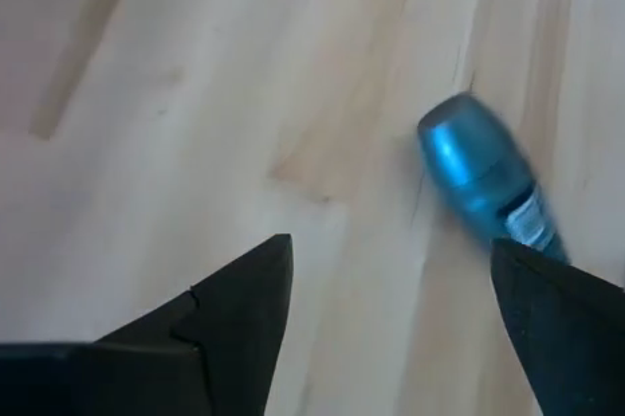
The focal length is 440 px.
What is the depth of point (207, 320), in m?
0.065
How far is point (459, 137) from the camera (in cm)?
19.7
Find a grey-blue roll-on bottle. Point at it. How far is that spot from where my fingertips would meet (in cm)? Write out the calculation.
Where the fingertips would meet: at (394, 254), depth ~ 11.0 cm
Grey-blue roll-on bottle: at (479, 169), depth ~ 19.9 cm
Forward = object depth - fingertip depth = 19.9 - 11.0 = 8.9 cm
Right of the fingertips ~ 4.8 cm
Down from the fingertips ~ -2.3 cm
Total distance = sqrt(forward**2 + right**2 + down**2) = sqrt(8.9**2 + 4.8**2 + (-2.3)**2) = 10.4 cm
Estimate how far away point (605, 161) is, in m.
0.279
